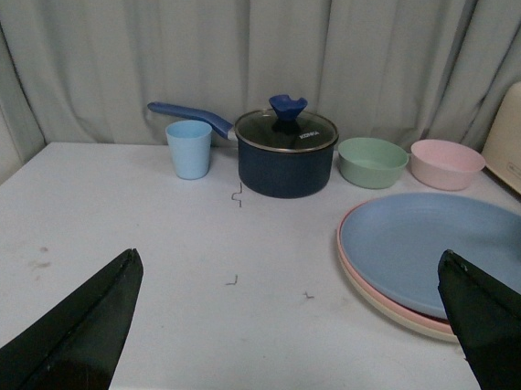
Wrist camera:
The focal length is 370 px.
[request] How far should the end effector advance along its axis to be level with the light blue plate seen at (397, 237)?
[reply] approximately 30.8 cm
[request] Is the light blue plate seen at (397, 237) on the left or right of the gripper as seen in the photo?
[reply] right
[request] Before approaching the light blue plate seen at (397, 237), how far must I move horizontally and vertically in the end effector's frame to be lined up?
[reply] right: 19.2 cm / down: 24.9 cm
